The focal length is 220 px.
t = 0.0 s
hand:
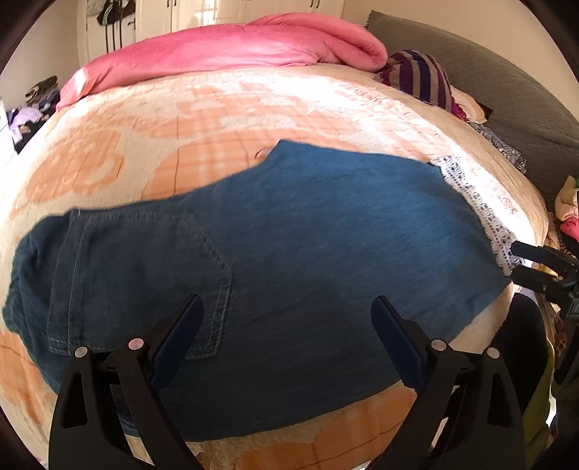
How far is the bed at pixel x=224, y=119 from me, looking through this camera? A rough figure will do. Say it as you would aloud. Twenty-eight centimetres
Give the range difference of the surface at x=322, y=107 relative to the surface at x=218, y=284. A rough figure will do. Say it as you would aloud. Twenty-three centimetres
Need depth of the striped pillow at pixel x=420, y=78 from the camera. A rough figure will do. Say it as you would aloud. Seventy-one centimetres
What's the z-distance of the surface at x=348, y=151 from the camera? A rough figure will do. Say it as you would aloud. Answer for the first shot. Twenty-five centimetres
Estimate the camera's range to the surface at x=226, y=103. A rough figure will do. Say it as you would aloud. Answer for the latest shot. Thirty-three centimetres
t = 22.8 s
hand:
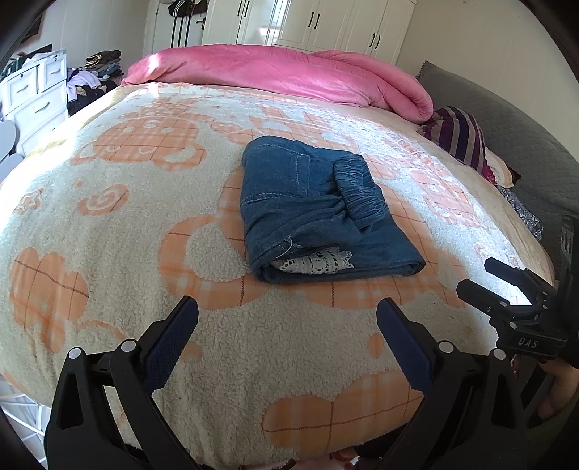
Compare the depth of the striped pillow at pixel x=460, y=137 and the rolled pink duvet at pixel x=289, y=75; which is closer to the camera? The rolled pink duvet
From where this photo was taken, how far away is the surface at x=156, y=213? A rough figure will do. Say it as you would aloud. Twenty centimetres
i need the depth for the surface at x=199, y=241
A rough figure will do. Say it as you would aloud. Nineteen centimetres
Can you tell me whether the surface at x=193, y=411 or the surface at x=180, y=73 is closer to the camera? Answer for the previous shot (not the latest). The surface at x=193, y=411
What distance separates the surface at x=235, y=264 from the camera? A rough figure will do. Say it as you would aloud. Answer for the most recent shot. Eighteen centimetres
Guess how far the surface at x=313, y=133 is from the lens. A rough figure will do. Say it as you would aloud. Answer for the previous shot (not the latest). Twenty-nine centimetres
